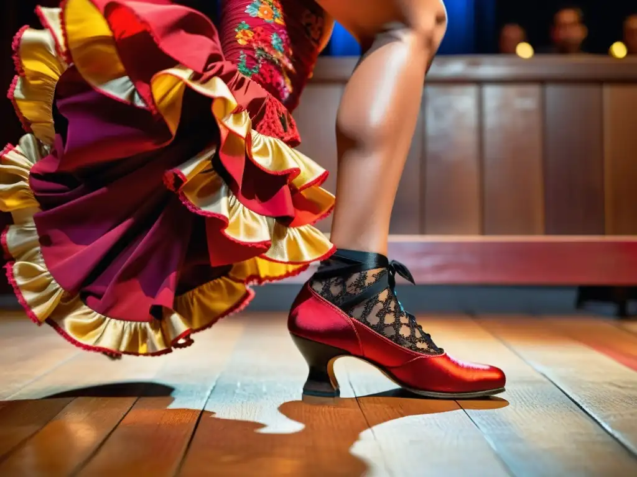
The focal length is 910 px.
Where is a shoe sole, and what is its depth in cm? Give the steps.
Pixel: (328, 377)
Endpoints: (308, 364), (501, 392)
Apparent size = sqrt((501 - 308)**2 + (392 - 364)**2) = 195 px
Actual size ~ 21.3 cm
Distance = focal length * actual size / apparent size = 910 * 21.3 / 195 = 99.4 cm
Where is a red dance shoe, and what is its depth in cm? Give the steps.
Pixel: (376, 332)
Endpoints: (301, 290), (490, 395)
Apparent size = sqrt((490 - 301)**2 + (395 - 290)**2) = 216 px
Actual size ~ 23.2 cm
Distance = focal length * actual size / apparent size = 910 * 23.2 / 216 = 97.7 cm
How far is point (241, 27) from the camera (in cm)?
104.3
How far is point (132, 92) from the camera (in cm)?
92.0
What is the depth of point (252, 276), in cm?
106.3
